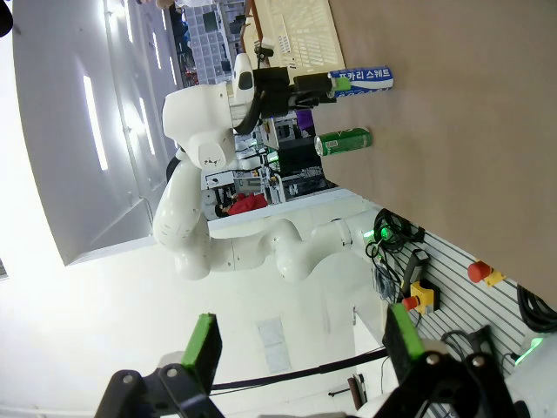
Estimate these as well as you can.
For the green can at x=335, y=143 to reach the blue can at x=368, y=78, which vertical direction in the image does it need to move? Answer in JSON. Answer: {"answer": "up"}
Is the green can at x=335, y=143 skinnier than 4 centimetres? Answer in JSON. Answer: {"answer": false}
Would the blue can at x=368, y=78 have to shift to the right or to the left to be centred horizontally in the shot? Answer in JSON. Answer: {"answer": "left"}
